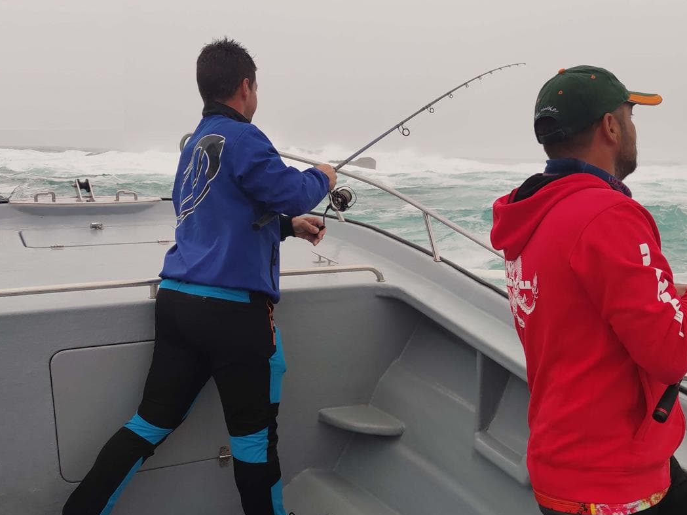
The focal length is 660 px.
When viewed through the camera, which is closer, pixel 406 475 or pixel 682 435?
pixel 682 435

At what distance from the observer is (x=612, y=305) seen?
2.68 ft

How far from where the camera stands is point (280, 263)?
2302 mm

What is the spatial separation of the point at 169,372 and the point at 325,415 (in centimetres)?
64

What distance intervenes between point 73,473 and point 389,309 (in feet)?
3.31

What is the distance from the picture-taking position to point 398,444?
2.09 meters

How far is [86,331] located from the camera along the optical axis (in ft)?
5.94

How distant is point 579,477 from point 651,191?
1988 cm

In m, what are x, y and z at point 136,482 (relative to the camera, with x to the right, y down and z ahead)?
(-0.58, 0.64, 1.97)

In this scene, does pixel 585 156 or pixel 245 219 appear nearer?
pixel 585 156

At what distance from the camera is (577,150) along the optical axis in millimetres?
953

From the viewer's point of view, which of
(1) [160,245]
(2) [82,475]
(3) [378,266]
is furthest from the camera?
(1) [160,245]

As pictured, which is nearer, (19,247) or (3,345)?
(3,345)

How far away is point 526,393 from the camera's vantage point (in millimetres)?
1705

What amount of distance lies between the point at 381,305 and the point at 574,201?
1298 mm

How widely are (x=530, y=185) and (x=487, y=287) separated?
1.11m

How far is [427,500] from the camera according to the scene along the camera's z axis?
1.95 m

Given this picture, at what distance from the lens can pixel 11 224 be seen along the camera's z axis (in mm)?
3318

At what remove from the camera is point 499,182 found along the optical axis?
1778 cm

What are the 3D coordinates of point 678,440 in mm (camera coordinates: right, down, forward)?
(531, 290, 1003)

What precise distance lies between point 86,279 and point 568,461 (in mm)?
1674

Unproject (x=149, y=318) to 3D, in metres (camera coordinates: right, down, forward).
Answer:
(-0.52, 0.16, 1.85)

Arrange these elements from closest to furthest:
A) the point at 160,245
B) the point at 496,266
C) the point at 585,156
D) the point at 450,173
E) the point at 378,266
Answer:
the point at 585,156
the point at 378,266
the point at 160,245
the point at 496,266
the point at 450,173
